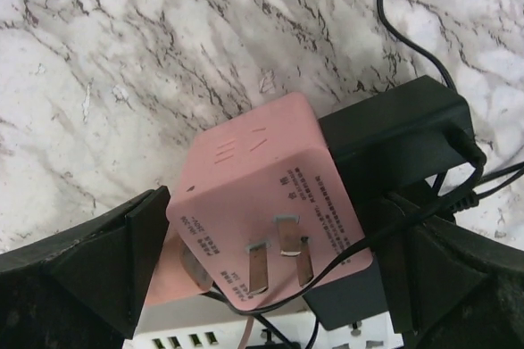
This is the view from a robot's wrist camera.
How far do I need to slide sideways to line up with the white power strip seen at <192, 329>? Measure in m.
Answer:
0.045 meters to the left or so.
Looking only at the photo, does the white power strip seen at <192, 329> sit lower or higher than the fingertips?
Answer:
The white power strip seen at <192, 329> is lower in the photo.
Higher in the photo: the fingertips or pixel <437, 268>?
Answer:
In the photo, the fingertips appear higher than pixel <437, 268>.
